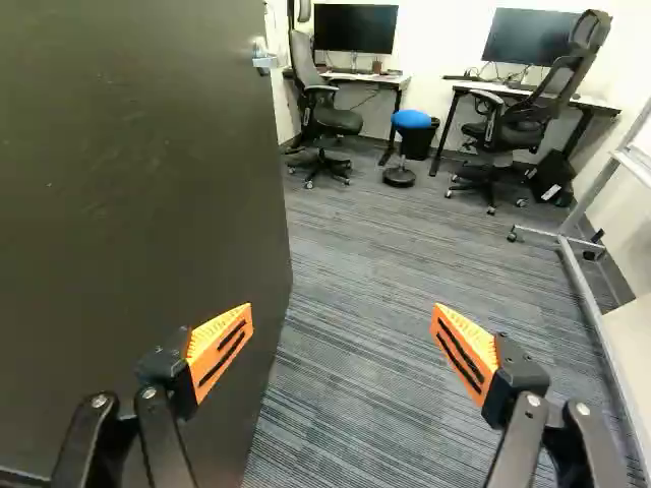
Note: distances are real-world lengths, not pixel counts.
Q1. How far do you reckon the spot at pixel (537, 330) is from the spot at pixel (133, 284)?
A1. About 1.571 m, straight-line.

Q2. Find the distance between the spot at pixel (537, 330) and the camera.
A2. It's about 1.178 m away.

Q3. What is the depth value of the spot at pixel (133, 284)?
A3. Depth: 0.304 m.

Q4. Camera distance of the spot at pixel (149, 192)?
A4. The spot at pixel (149, 192) sits about 0.316 m away.

